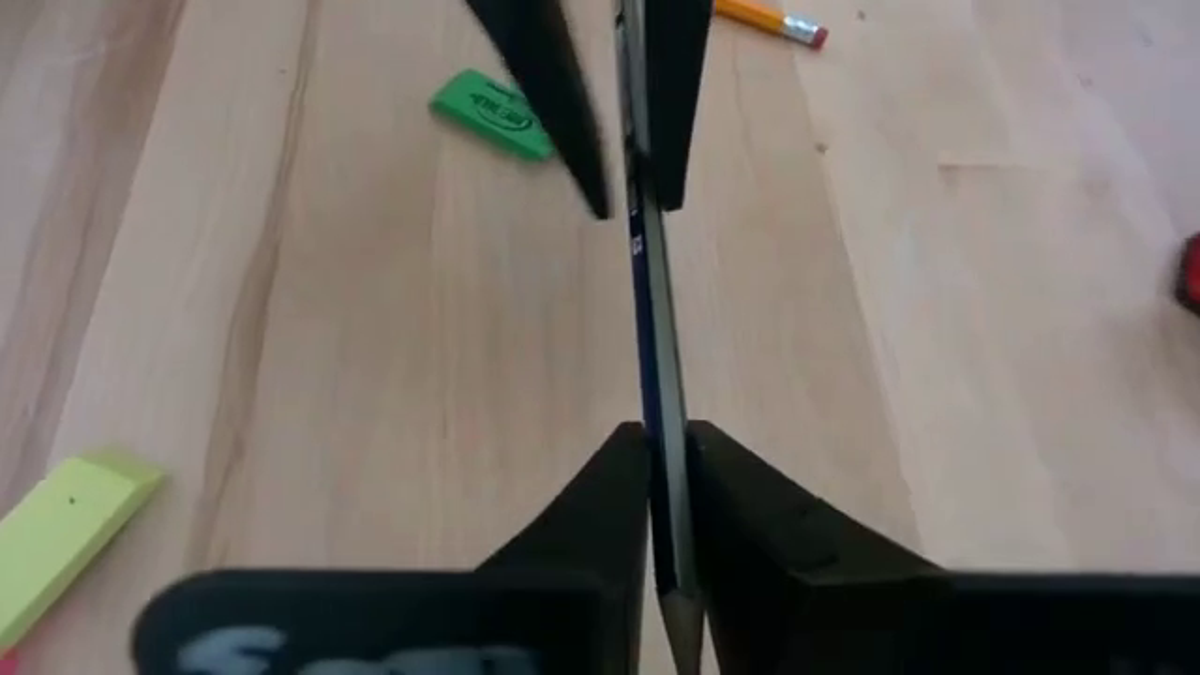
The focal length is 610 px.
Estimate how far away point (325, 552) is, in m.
0.155
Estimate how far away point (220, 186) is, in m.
0.196
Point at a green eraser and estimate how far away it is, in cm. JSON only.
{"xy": [85, 499], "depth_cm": 14.6}
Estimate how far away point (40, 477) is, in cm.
15.5
